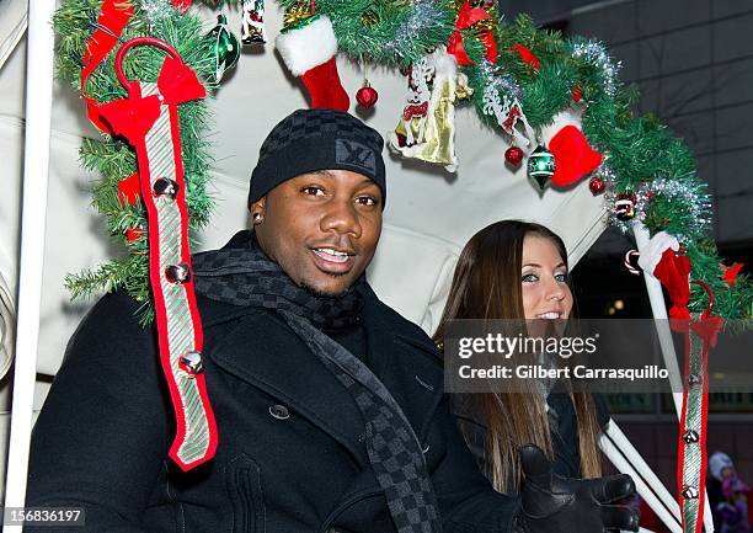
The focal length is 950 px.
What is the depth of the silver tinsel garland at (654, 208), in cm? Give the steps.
Edge pixels: (608, 209), (712, 204)
Actual span ≈ 32.3 cm
Apparent span = sqrt((712 - 608)^2 + (209 - 204)^2) = 104 px
Depth = focal length * actual span / apparent span = 950 * 32.3 / 104 = 295.0 cm
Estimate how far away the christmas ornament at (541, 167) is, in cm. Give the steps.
Edge pixels: (541, 144), (541, 191)
Actual span ≈ 13.8 cm
Apparent span = 191 - 144 = 47 px
Depth = focal length * actual span / apparent span = 950 * 13.8 / 47 = 278.9 cm
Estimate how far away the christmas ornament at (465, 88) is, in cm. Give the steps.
Edge pixels: (463, 73), (460, 100)
Actual span ≈ 7.4 cm
Apparent span = sqrt((463 - 460)^2 + (100 - 73)^2) = 27 px
Depth = focal length * actual span / apparent span = 950 * 7.4 / 27 = 260.4 cm
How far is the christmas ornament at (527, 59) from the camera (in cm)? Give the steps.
Edge pixels: (514, 44), (538, 70)
Actual span ≈ 10.1 cm
Apparent span = sqrt((538 - 514)^2 + (70 - 44)^2) = 35 px
Depth = focal length * actual span / apparent span = 950 * 10.1 / 35 = 274.1 cm
